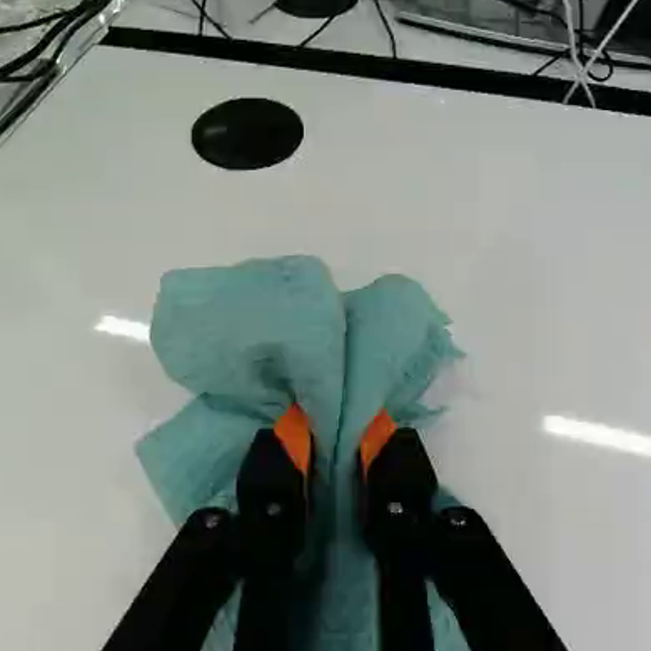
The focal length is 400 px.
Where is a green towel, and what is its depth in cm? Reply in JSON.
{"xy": [262, 336], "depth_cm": 14.9}
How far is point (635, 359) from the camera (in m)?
0.221
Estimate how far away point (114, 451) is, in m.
0.190
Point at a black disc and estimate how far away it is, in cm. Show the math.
Location: (244, 134)
Edge pixels: (192, 134), (302, 134)
Span in pixels = 302 − 192 = 110 px
True span ≈ 8.4 cm
Distance from the camera = focal length × true span / span in pixels = 400 × 8.4 / 110 = 30.5 cm
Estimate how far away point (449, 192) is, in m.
0.280
